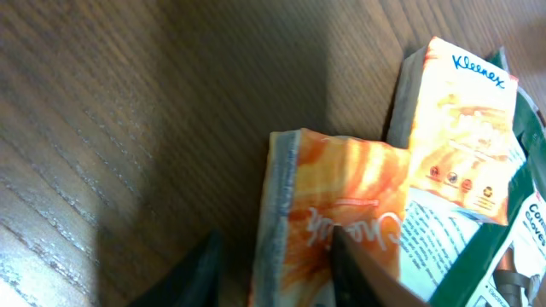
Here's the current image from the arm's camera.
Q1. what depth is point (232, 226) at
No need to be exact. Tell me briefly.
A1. Roughly 10 cm.

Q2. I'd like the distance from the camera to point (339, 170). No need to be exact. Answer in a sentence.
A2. I'd say 9 cm.

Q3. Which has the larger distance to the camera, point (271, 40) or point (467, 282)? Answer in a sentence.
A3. Point (467, 282) is more distant.

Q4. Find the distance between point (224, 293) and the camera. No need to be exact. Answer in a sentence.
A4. It's about 10 cm away.

